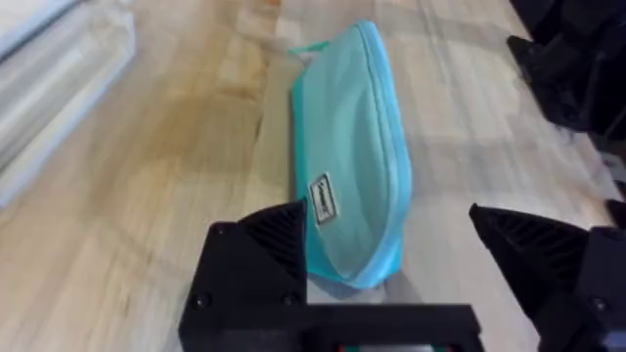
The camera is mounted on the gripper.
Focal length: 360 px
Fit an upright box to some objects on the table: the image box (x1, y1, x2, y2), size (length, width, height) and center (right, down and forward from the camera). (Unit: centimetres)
1. teal pencil case: [291, 21, 411, 288]; [18.6, 4.2, 10.7]; [1.8, -2.0, 25.2] cm

